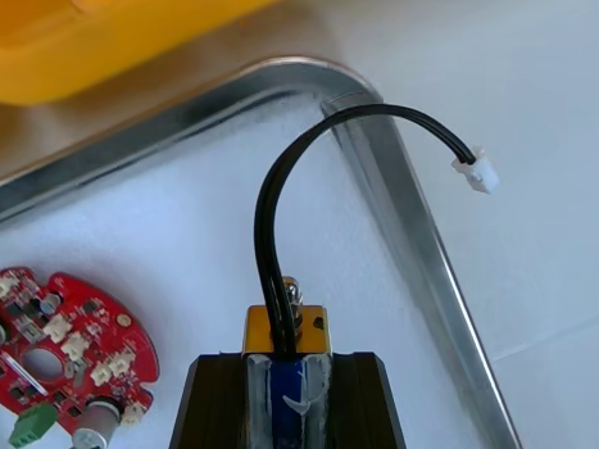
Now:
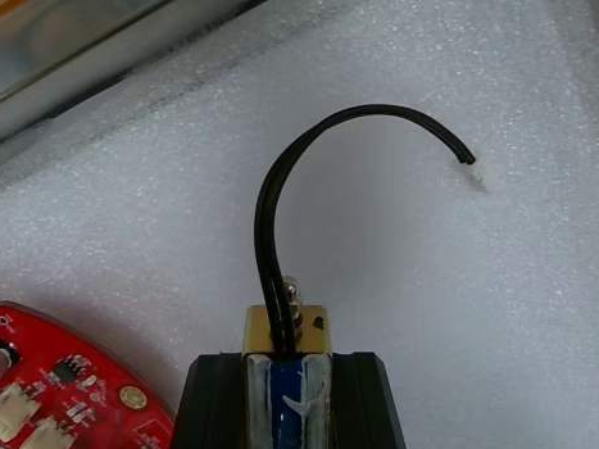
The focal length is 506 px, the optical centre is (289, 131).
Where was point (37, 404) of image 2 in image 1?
[71, 325]
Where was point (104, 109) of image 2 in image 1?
[114, 175]
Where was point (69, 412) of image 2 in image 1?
[88, 328]
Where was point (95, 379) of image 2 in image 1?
[104, 311]
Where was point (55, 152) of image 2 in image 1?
[86, 195]
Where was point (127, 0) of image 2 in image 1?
[136, 143]
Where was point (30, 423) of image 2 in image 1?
[67, 335]
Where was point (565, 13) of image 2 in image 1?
[341, 141]
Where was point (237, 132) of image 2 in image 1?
[182, 189]
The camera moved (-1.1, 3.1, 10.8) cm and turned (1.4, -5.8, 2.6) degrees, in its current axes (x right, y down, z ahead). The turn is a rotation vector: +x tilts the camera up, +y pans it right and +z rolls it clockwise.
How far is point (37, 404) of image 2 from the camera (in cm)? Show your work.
Match in image 1: (71, 325)
Lens distortion: small
Without the rotation = (71, 325) rotated by (-1.4, 5.8, -2.6) degrees = (136, 340)
Shift in x = 136 - 37 = 99 px
Pixels from centre = 136 - 289 = -153 px
Depth = (focal length * move right - pixels from centre * move ahead) / shift = (506 * (-1.1) - (-153) * 10.8) / 99 = (-556.6 - (-1652.4)) / 99 = 1095.8 / 99 = 11.1 cm
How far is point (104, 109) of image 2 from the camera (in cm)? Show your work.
Match in image 1: (114, 175)
Lens distortion: small
Without the rotation = (114, 175) rotated by (-1.4, 5.8, -2.6) degrees = (172, 193)
Shift in y = 193 - 109 = 84 px
Pixels from centre = 193 - 131 = 62 px
Depth = (focal length * move down - pixels from centre * move ahead) / shift = (506 * 3.1 - 62 * 10.8) / 84 = (1568.6 - 669.6) / 84 = 899 / 84 = 10.7 cm
